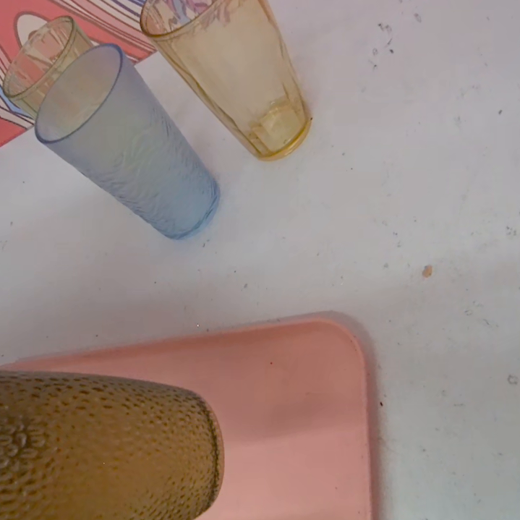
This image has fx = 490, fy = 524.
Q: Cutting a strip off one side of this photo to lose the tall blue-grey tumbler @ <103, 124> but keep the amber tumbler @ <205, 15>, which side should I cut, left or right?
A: Left.
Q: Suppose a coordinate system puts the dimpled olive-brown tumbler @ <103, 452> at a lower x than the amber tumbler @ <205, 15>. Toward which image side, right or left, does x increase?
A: Right.
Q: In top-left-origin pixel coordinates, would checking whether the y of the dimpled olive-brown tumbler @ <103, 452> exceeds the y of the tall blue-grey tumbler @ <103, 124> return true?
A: Yes.
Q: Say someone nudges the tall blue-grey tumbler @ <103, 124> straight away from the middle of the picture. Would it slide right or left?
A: Left.
